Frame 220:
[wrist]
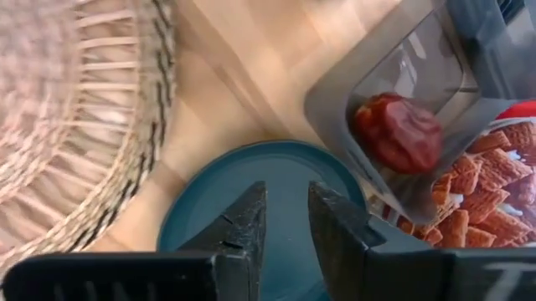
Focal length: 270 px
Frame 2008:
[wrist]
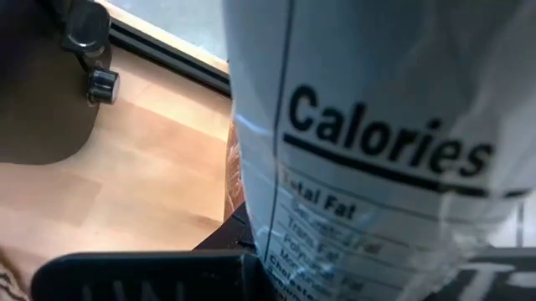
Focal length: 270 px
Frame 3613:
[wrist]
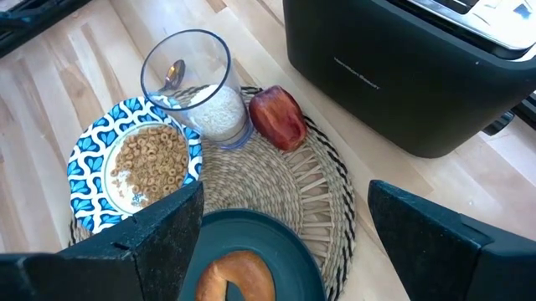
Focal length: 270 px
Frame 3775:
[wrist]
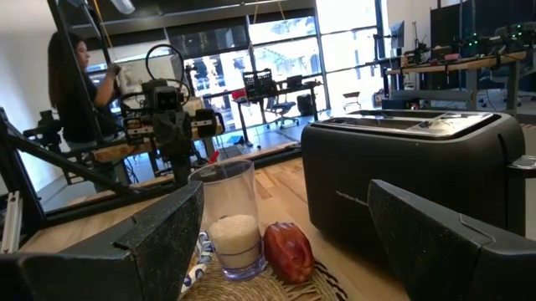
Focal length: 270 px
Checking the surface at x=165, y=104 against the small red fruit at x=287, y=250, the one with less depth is the small red fruit at x=287, y=250.
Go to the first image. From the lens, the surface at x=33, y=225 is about 20.7 cm away.
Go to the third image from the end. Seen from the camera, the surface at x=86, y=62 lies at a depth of 20.5 cm.
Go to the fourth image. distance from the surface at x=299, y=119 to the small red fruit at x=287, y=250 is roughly 403.3 cm
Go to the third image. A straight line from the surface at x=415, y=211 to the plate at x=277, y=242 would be 25.4 cm long.
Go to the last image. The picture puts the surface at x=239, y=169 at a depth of 37.3 cm.
